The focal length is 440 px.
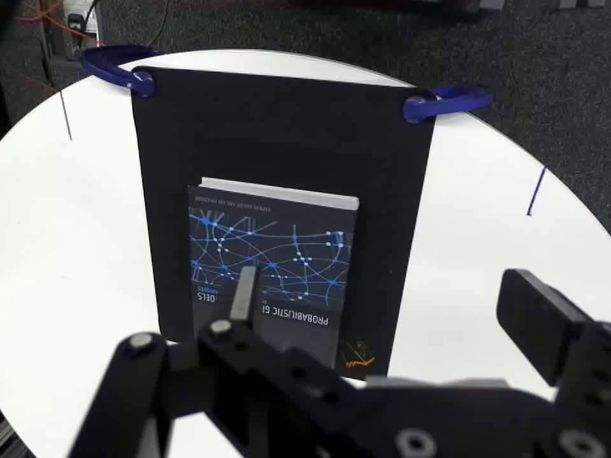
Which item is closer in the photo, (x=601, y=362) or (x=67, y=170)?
(x=601, y=362)

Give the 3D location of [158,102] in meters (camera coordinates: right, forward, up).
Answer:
(-0.185, 0.542, 0.159)

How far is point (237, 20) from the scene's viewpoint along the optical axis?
1.185 meters

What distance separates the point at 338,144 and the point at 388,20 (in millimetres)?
748

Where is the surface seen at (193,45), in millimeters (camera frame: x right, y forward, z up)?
(-320, 1237, 525)

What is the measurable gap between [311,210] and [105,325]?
0.455 metres

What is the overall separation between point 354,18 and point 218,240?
0.833 meters

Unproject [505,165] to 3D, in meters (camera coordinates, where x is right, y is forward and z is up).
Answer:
(0.220, 0.487, 0.071)

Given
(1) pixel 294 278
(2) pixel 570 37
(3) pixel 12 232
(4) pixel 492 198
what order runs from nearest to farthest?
(4) pixel 492 198 → (1) pixel 294 278 → (3) pixel 12 232 → (2) pixel 570 37

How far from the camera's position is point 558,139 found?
112.2 centimetres

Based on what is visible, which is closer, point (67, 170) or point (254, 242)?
point (254, 242)

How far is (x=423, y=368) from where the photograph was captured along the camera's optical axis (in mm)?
631

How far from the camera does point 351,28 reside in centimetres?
113.3

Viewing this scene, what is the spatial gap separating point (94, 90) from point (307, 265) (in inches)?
13.98

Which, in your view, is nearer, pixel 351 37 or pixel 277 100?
pixel 277 100

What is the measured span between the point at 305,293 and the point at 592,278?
340 millimetres

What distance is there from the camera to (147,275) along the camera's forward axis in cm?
66.6

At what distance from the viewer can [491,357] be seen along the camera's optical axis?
1.967 feet

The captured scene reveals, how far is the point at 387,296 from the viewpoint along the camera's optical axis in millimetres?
588

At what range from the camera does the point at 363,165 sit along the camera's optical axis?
0.519m

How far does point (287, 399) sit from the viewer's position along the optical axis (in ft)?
0.279

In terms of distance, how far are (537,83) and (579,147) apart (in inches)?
7.75

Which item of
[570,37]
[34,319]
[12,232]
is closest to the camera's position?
[12,232]
